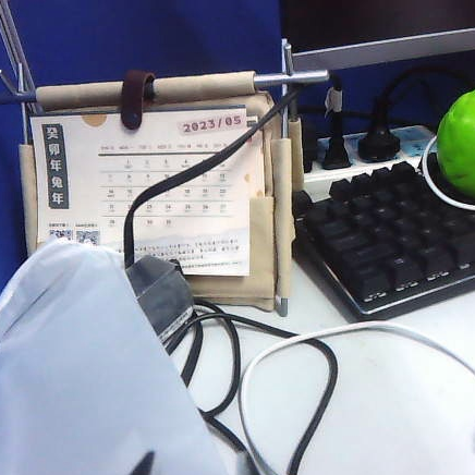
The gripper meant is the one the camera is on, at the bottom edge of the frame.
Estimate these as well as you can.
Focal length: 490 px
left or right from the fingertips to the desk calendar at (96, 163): left
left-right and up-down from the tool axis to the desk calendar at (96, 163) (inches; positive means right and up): -3.9, -1.2
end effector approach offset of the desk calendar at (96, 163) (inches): 10.9
